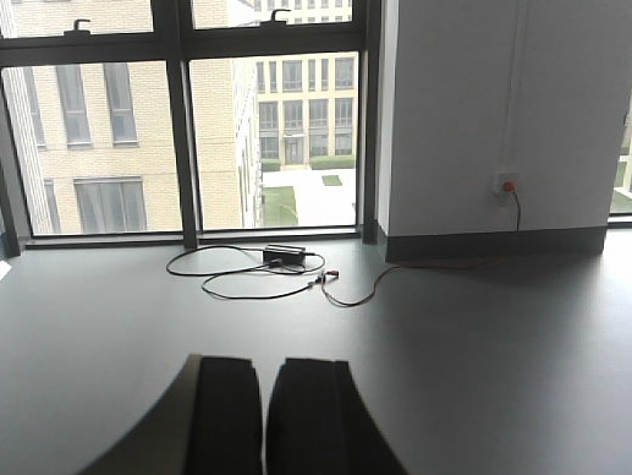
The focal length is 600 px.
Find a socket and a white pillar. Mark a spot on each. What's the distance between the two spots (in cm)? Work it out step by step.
Socket: pixel (506, 184), depth ≈ 247.0 cm
White pillar: pixel (459, 110), depth ≈ 236.3 cm
Gap in the image plane ≈ 35.8 cm
Depth gap = 247.0 - 236.3 = 10.7 cm
Distance = √(gap in the image plane² + depth gap²) = √(35.8² + 10.7²) = 37.4 cm
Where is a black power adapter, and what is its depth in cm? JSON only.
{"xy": [284, 256], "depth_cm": 265.5}
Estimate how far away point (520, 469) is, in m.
1.398
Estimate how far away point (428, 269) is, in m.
2.447
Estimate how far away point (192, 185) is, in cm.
281.0
